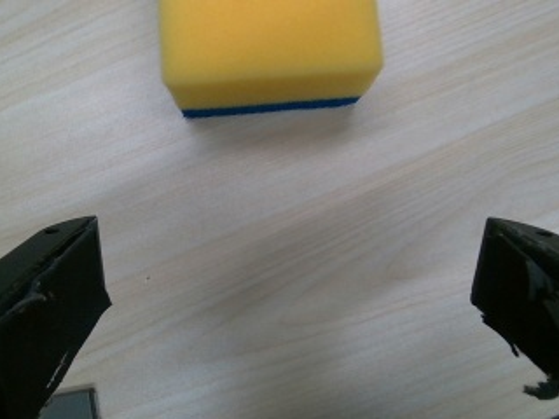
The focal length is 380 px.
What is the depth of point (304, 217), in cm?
14.6
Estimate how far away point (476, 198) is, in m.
0.145
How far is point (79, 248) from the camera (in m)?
0.077
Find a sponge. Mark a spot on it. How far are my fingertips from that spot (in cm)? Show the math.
Where the fingertips would meet: pixel (285, 234), depth ≈ 11.4 cm
Sponge: pixel (271, 48), depth ≈ 11.4 cm
Forward = object depth - fingertip depth = 11.4 - 11.4 = 0.0 cm
Right of the fingertips ≈ -0.4 cm
Down from the fingertips ≈ -5.6 cm
Total distance = sqrt(forward^2 + right^2 + down^2) = sqrt(0.0^2 + (-0.4)^2 + (-5.6)^2) = 5.6 cm
